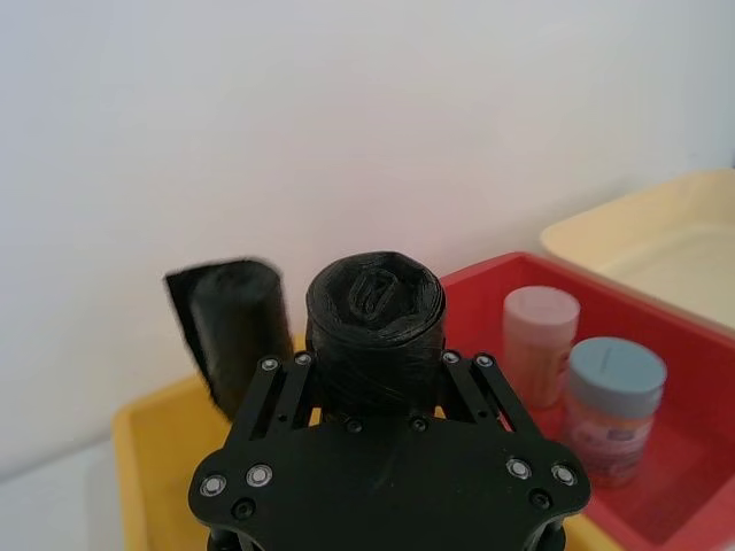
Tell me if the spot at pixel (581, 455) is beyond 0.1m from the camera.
yes
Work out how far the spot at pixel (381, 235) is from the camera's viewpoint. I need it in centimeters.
Maybe 43.5cm.
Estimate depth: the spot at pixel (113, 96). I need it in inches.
That's 11.2in.
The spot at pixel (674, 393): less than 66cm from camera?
yes
